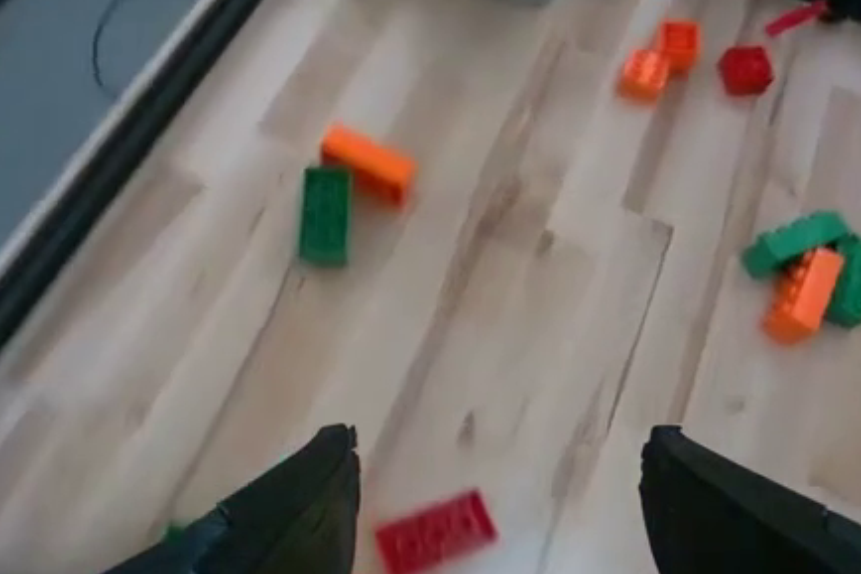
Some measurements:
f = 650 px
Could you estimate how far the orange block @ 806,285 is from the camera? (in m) Around 0.425 meters.
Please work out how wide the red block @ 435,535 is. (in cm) Around 2.8 centimeters.
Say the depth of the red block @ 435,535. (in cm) Around 35.8 centimeters.
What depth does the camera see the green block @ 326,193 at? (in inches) Around 16.7 inches.
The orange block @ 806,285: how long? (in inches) Around 2.7 inches.
